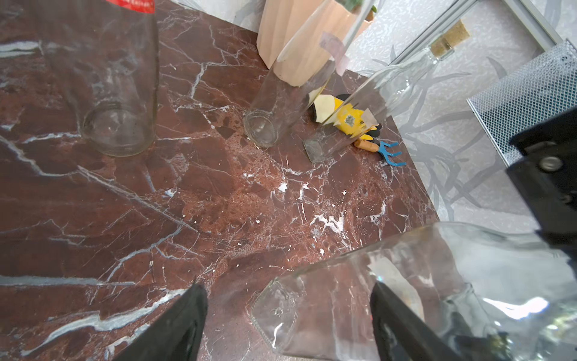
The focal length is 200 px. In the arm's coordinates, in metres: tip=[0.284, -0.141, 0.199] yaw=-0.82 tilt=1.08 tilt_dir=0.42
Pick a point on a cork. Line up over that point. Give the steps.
Cork: pixel (455, 35)
Where the gripper would land: (203, 299)
Error right in the image ≈ 0.179 m
Error up in the image ≈ 0.250 m
Image right, in the arm's axes = (cos(yaw), sin(yaw)) = (cos(-0.82), sin(-0.82)) = (0.682, -0.731)
Image up, in the arm's axes = (-sin(yaw), cos(yaw)) = (0.731, 0.682)
Move = error right × image right + error up × image up = 0.179 × (0.682, -0.731) + 0.250 × (0.731, 0.682) = (0.305, 0.040) m
New position = tip + move = (0.284, -0.141) + (0.305, 0.040) = (0.589, -0.101) m
Length of the move = √(0.305² + 0.040²) = 0.308 m
Lined up already (within 0.02 m)? 0.308 ≥ 0.02, so no
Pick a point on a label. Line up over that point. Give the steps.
Label: pixel (331, 43)
Where the gripper would land: (203, 299)
Error right in the image ≈ 0.051 m
Error up in the image ≈ 0.230 m
Image right, in the arm's axes = (cos(yaw), sin(yaw)) = (cos(-0.82), sin(-0.82)) = (0.682, -0.731)
Image up, in the arm's axes = (-sin(yaw), cos(yaw)) = (0.731, 0.682)
Move = error right × image right + error up × image up = 0.051 × (0.682, -0.731) + 0.230 × (0.731, 0.682) = (0.203, 0.120) m
New position = tip + move = (0.284, -0.141) + (0.203, 0.120) = (0.487, -0.021) m
Length of the move = √(0.203² + 0.120²) = 0.236 m
Lined up already (within 0.02 m)? 0.236 ≥ 0.02, so no
